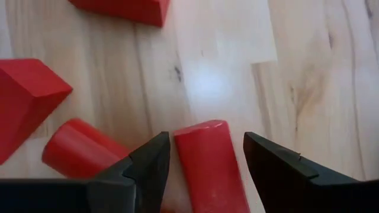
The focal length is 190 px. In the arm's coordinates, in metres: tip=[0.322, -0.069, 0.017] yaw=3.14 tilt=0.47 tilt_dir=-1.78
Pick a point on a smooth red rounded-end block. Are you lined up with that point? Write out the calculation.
Smooth red rounded-end block: pixel (204, 160)
Spot straight below the gripper: (212, 141)
Offset right in the picture ≈ -0.006 m
Offset up in the picture ≈ -0.008 m
Picture right, in the arm's axes = (cos(yaw), sin(yaw)) = (cos(3.14), sin(3.14)) = (-1.000, 0.002)
Picture up, in the arm's axes = (-sin(yaw), cos(yaw)) = (-0.002, -1.000)
Move = offset right * picture right + offset up * picture up = -0.006 * (-1.000, 0.002) + (-0.008) * (-0.002, -1.000) = (0.006, 0.008) m
Target = tip + move = (0.322, -0.069) + (0.006, 0.008) = (0.328, -0.061) m
Distance to move = sqrt(0.006^2 + 0.008^2) = 0.010 m
Lined up (within 0.02 m)? 0.010 < 0.02, so yes
